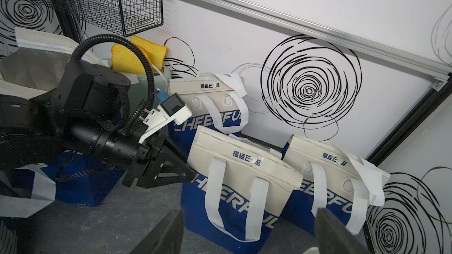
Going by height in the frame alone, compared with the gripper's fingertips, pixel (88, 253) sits lower.
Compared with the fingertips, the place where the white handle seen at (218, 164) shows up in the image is higher.
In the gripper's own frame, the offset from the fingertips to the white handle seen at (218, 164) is 5.4 cm to the left, 11.3 cm down and 16.9 cm forward.
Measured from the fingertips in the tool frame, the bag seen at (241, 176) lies 1.6 cm to the left, 13.5 cm down and 16.6 cm forward.
